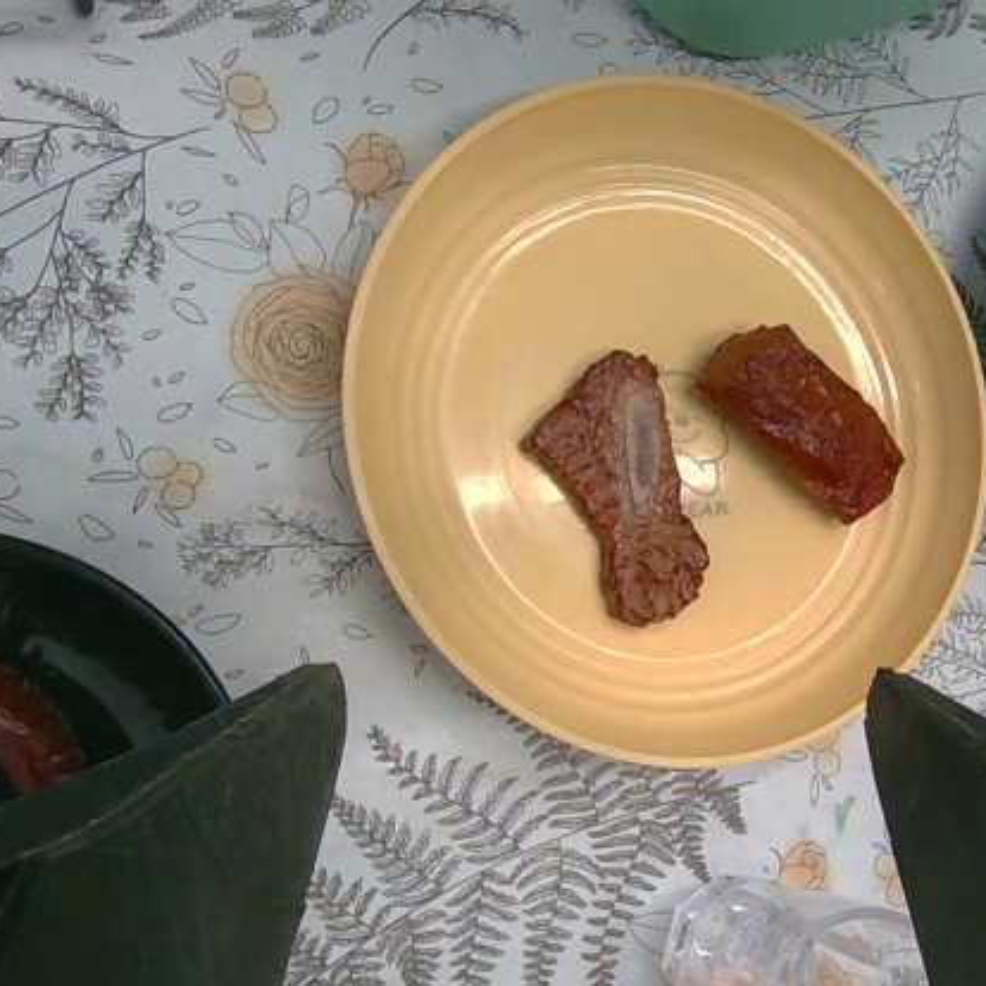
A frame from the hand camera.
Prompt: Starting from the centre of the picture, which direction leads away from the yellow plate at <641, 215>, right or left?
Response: left

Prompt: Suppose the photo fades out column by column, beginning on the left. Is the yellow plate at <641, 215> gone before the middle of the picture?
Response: no

